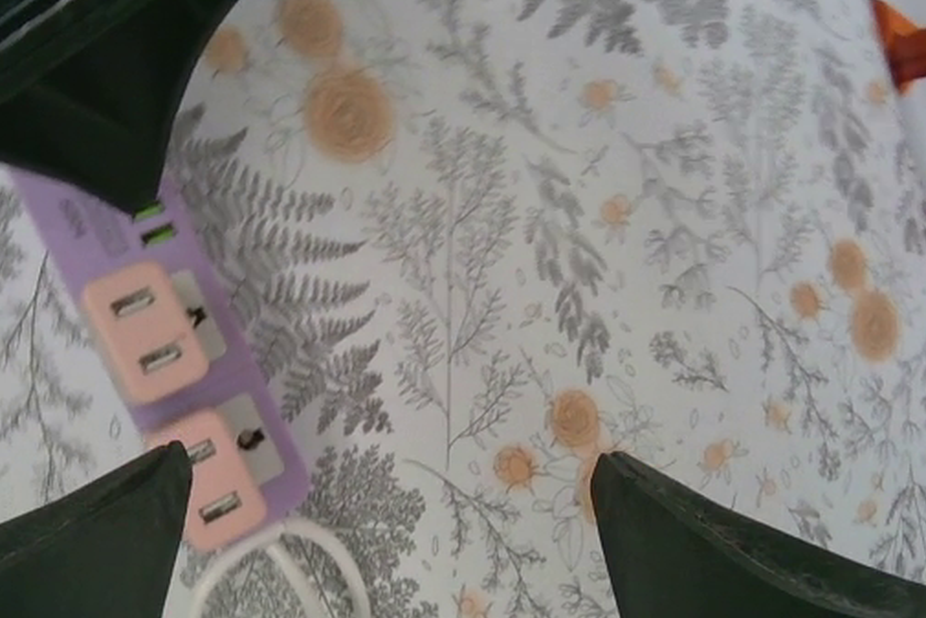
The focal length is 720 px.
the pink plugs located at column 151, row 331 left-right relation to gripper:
Left
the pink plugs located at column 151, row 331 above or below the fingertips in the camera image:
Above
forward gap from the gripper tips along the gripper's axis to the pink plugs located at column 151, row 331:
0.07 meters
